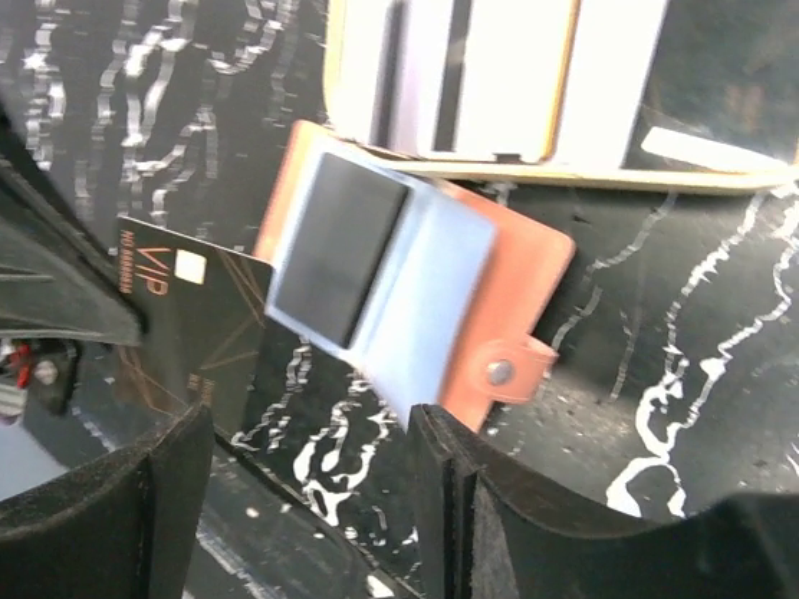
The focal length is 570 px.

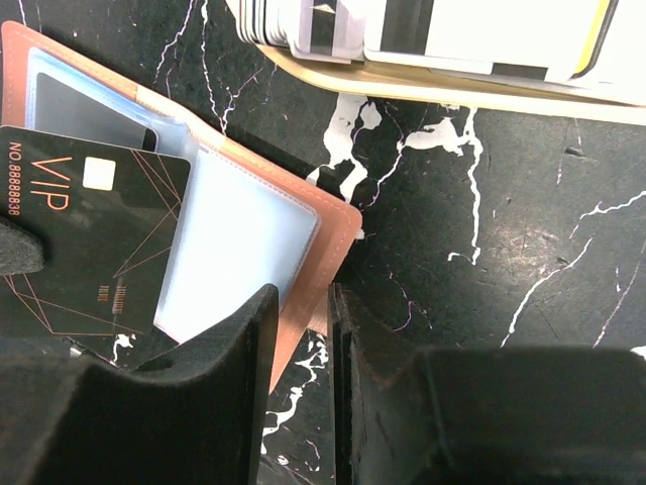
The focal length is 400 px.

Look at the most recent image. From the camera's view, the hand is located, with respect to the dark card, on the right.
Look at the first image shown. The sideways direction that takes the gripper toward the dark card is left.
